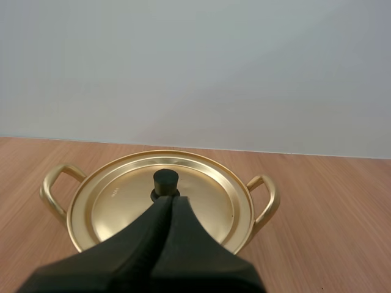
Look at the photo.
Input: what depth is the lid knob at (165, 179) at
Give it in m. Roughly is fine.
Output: The depth is 0.21 m.
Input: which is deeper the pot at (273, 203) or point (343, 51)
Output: Point (343, 51).
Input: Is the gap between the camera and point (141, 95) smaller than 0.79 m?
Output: Yes.
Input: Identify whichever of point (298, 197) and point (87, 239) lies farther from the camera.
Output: Point (298, 197) is the farther one.
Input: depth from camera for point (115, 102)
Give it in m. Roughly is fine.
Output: It's about 0.40 m away.
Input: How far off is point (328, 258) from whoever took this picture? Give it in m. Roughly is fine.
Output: The depth is 0.26 m.
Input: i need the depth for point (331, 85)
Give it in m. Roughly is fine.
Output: 0.40 m.
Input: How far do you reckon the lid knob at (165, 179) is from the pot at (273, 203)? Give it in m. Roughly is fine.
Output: Close to 0.10 m.
